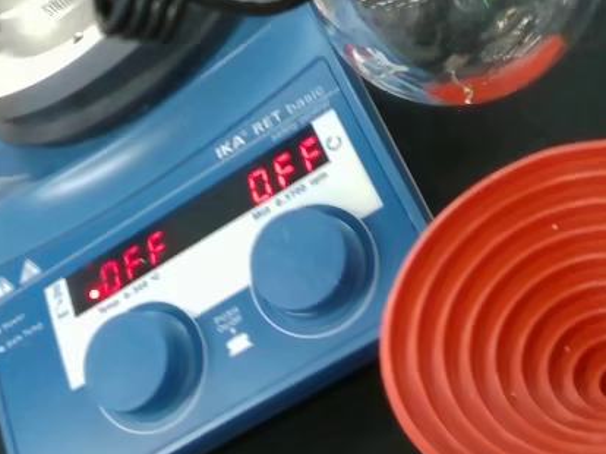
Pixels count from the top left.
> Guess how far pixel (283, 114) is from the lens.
29.7 cm
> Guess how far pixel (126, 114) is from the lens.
33.6 cm
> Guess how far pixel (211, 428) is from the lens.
25.6 cm
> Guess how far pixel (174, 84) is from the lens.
33.4 cm
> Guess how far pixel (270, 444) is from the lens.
28.4 cm
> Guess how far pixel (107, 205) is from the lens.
31.3 cm
